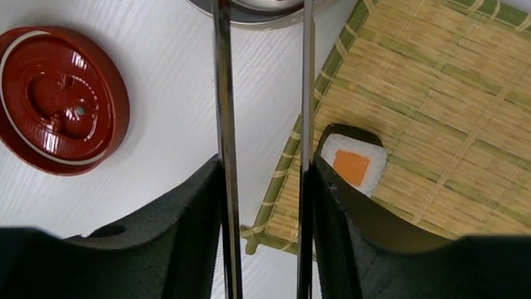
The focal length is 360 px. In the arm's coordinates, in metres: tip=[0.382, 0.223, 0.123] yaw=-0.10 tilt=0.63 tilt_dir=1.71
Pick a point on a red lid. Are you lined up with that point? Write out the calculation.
Red lid: pixel (56, 101)
Where the gripper would land if lowered vertically: (293, 99)
Gap right in the picture ≈ -0.189 m
Gap up in the picture ≈ -0.012 m
Picture right, in the arm's axes = (cos(yaw), sin(yaw)) = (cos(-0.10), sin(-0.10)) = (0.995, -0.100)
Picture up, in the arm's axes = (-sin(yaw), cos(yaw)) = (0.100, 0.995)
Move = gap right × picture right + gap up × picture up = -0.189 × (0.995, -0.100) + (-0.012) × (0.100, 0.995) = (-0.189, 0.007) m
New position = tip + move = (0.382, 0.223) + (-0.189, 0.007) = (0.193, 0.230) m
Length of the move = √((-0.189)² + 0.007²) = 0.189 m
Lined up (within 0.02 m)? 0.189 ≥ 0.02, so no
